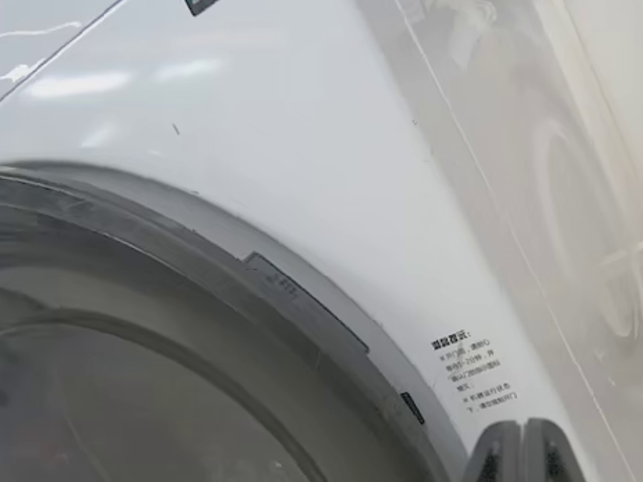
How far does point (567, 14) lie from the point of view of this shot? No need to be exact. approx. 88 centimetres
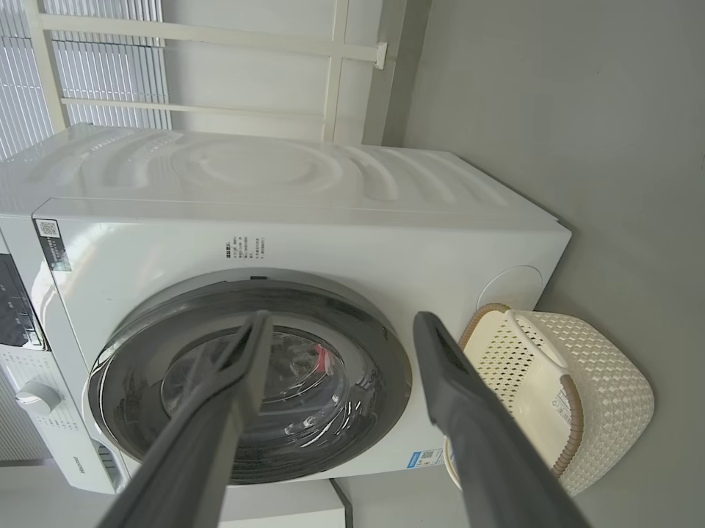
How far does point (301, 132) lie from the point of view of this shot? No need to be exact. approx. 104 centimetres
